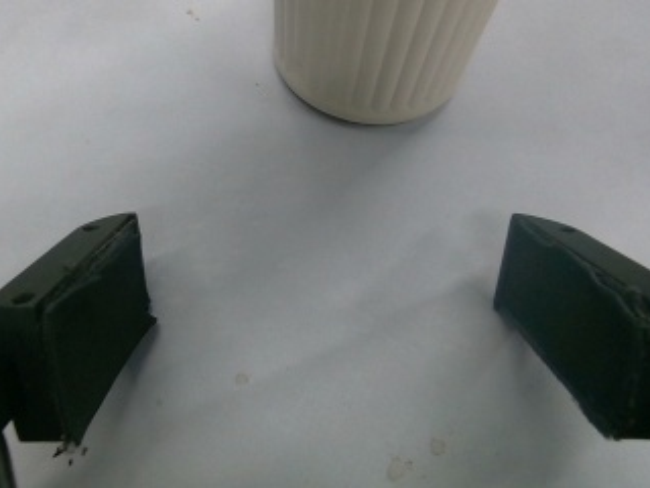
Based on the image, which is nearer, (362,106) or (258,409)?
(258,409)

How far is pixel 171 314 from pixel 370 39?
7.8 cm

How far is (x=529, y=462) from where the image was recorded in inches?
3.70

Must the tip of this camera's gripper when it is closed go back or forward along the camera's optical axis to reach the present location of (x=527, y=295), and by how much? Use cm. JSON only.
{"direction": "back", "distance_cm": 2.4}

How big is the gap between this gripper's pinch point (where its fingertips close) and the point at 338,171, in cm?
2.2

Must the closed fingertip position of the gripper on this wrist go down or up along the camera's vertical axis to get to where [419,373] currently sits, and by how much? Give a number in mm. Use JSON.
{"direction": "down", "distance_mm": 27}

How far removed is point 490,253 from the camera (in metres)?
0.113

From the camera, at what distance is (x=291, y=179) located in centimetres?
11.6

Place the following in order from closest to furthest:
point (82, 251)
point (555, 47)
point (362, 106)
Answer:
point (82, 251) < point (362, 106) < point (555, 47)

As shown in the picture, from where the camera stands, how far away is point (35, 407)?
2.40 inches

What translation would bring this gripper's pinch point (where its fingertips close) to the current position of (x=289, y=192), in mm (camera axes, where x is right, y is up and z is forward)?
(-11, 16, 3)

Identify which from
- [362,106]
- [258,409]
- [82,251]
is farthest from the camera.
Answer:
[362,106]

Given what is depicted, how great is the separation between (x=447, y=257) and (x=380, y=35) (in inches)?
2.14

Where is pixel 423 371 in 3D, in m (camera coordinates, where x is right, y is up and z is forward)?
(0.022, -0.028, 0.100)

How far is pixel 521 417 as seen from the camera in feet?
0.320

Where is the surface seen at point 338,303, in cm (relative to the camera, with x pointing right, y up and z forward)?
(0.3, -1.4, 10.4)

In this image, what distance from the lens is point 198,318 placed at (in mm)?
100

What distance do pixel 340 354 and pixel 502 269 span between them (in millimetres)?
39

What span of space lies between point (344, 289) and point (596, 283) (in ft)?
0.169

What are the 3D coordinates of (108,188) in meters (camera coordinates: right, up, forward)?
(-0.056, 0.015, 0.111)

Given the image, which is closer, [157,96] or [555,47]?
[157,96]

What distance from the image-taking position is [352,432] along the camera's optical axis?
0.093 m

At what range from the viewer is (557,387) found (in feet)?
0.330

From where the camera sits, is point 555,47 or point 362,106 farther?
point 555,47

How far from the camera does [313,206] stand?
0.114m

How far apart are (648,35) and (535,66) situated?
43mm

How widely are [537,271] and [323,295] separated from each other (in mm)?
45
